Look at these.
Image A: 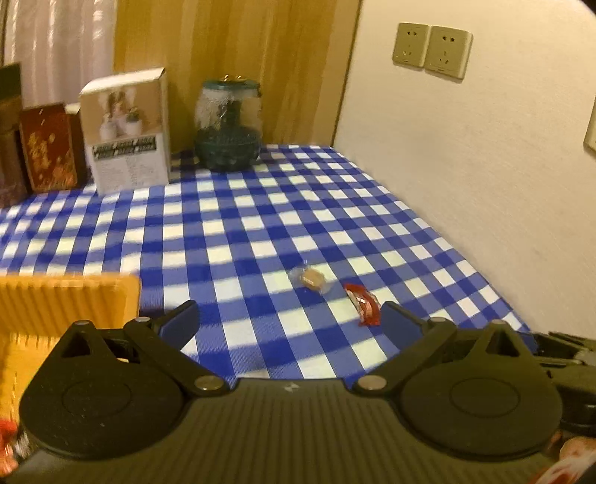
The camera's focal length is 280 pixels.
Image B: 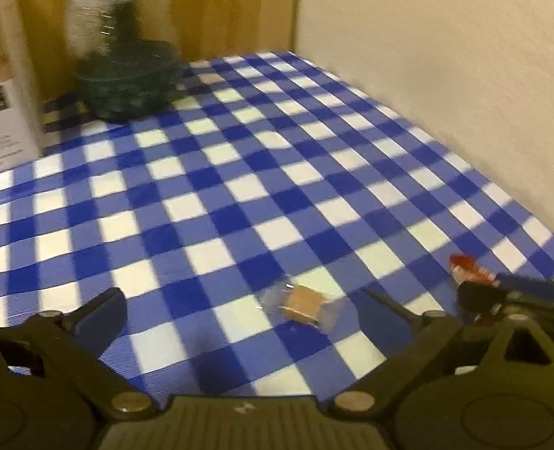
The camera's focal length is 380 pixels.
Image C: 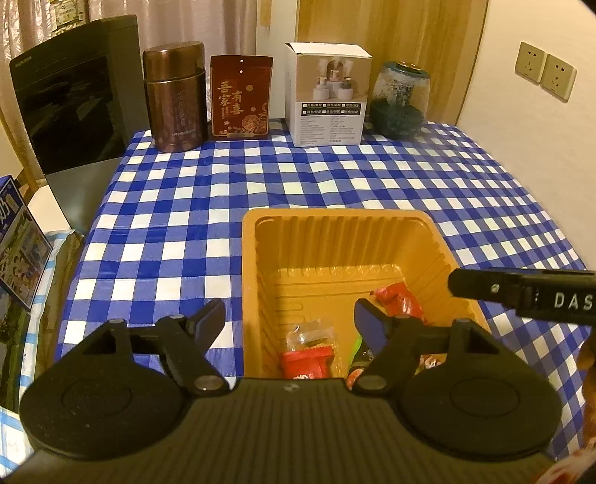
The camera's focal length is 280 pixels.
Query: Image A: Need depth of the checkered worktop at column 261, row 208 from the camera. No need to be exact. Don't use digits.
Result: four hundred five millimetres
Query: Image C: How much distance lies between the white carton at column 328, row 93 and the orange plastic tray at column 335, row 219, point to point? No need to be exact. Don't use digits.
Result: two hundred sixty-nine millimetres
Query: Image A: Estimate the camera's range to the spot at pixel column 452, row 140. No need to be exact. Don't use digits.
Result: three hundred sixty-two millimetres
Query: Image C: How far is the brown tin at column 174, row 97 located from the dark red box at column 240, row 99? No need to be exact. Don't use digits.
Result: one hundred fifteen millimetres
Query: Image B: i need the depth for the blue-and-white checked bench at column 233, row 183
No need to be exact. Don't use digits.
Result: three hundred seventeen millimetres
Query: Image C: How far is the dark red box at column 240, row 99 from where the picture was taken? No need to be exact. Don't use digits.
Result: four hundred thirty-nine millimetres
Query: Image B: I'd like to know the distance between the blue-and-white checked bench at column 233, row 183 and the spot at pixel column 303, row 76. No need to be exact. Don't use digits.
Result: two hundred forty-nine millimetres
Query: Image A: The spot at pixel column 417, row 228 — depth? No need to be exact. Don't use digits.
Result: four hundred seventeen millimetres
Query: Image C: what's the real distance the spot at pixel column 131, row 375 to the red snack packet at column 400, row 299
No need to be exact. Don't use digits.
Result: two hundred forty-seven millimetres
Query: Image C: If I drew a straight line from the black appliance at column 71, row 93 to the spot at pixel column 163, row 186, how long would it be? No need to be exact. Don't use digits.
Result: four hundred thirty-one millimetres
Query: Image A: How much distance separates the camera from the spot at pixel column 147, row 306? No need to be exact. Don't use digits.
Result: two hundred forty-five millimetres
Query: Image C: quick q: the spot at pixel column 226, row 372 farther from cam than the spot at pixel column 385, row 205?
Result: no
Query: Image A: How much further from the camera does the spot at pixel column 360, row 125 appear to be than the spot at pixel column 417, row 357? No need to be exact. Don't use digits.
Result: four hundred ninety-nine millimetres
